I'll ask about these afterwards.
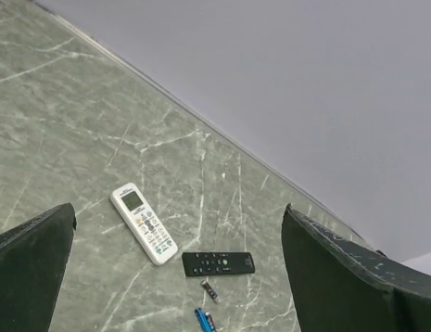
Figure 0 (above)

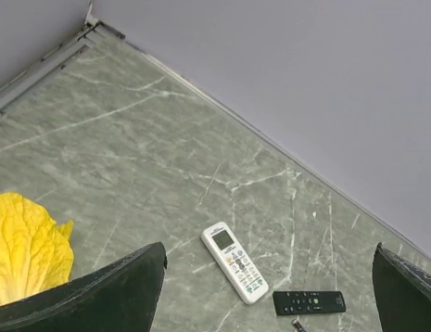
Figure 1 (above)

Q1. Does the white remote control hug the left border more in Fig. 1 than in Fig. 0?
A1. no

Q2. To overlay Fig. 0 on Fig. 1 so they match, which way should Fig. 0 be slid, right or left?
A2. right

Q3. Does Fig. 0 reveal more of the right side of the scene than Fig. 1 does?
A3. yes

